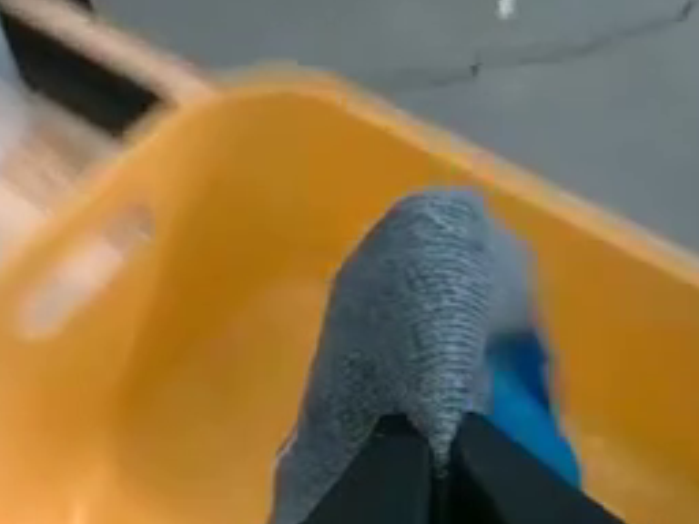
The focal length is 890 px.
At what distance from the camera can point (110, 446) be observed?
255 millimetres

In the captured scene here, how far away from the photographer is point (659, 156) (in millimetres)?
1313

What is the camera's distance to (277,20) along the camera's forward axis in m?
1.566

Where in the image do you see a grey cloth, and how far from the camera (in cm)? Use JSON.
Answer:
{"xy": [405, 337], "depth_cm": 11.1}

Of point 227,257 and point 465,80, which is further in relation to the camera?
point 465,80

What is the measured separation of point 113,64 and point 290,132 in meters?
0.134

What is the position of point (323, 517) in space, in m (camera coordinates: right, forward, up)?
(-0.002, 0.075, -0.022)

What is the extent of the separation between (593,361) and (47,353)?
0.140 meters

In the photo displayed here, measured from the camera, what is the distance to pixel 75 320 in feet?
0.755

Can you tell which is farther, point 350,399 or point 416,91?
point 416,91

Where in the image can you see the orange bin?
(285, 394)

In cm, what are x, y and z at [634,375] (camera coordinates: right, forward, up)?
(7.2, 22.0, -2.9)

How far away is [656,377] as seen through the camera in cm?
21.6

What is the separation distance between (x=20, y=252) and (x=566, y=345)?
5.42 inches

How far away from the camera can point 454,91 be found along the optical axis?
142.2cm

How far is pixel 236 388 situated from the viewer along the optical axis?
266mm

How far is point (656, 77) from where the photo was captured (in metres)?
1.403

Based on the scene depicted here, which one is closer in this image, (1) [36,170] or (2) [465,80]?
(1) [36,170]

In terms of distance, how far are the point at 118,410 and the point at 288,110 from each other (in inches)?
3.92
